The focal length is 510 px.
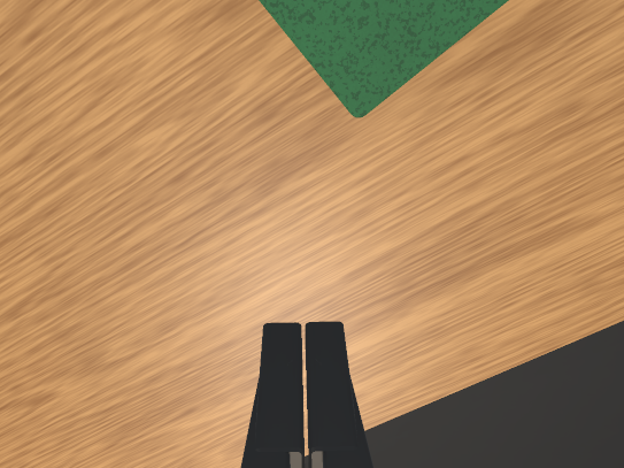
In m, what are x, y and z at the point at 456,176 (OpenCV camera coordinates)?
(0.063, -0.025, 0.224)

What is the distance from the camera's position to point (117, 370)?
0.886 ft

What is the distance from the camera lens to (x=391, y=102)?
206mm

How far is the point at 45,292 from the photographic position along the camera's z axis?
24.2 centimetres

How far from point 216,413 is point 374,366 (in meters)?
0.095

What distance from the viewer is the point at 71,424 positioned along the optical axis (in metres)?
0.289

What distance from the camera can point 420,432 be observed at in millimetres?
1440

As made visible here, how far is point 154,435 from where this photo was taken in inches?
11.68

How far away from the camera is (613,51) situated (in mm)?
201

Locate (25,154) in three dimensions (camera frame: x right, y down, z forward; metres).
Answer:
(-0.119, -0.033, 0.208)

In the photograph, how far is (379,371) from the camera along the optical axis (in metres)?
0.280

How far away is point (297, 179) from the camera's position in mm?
220

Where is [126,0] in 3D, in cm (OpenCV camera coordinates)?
(-6.7, -8.4, 18.2)
